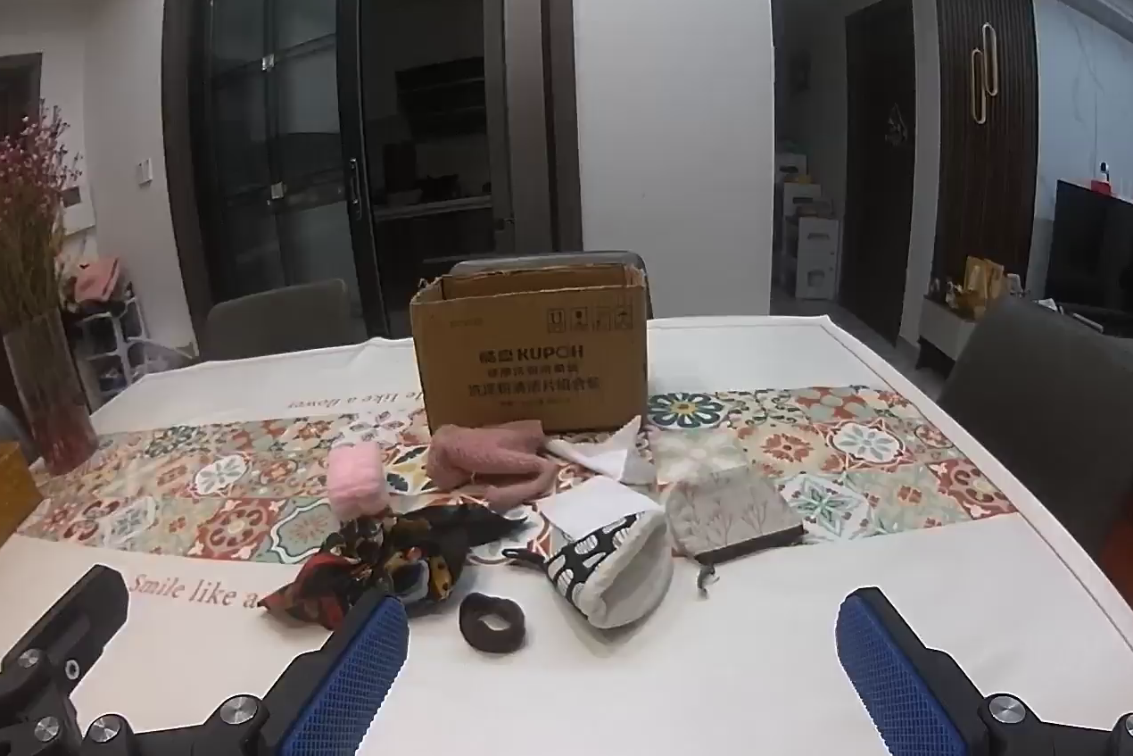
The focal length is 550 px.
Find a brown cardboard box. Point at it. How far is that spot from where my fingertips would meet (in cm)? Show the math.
Where the fingertips would meet: pixel (625, 587), depth ≈ 12.9 cm
Brown cardboard box: pixel (550, 346), depth ≈ 52.5 cm
Forward = object depth - fingertip depth = 52.5 - 12.9 = 39.6 cm
Right of the fingertips ≈ -6.9 cm
Down from the fingertips ≈ -12.2 cm
Straight-line distance = √(forward² + right² + down²) = √(39.6² + (-6.9)² + (-12.2)²) = 42.0 cm
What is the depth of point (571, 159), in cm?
148.0
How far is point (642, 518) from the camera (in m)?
0.365
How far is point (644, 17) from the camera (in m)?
1.264
